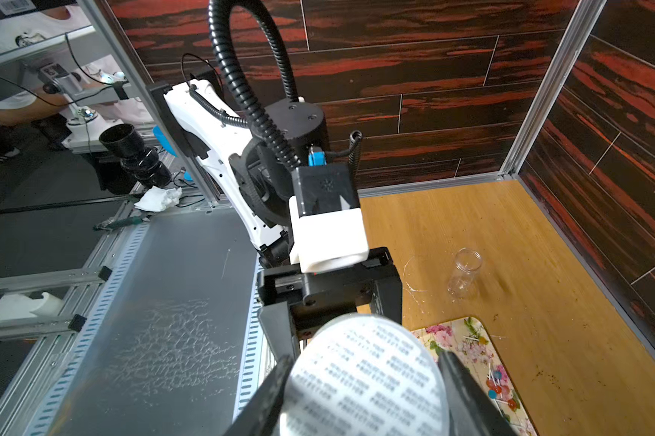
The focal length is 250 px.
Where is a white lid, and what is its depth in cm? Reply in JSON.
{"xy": [363, 390], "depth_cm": 7.6}
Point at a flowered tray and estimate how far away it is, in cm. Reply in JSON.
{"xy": [459, 336], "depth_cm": 54.4}
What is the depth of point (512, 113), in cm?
76.2
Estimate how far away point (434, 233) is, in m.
0.72
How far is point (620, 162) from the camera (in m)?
0.55
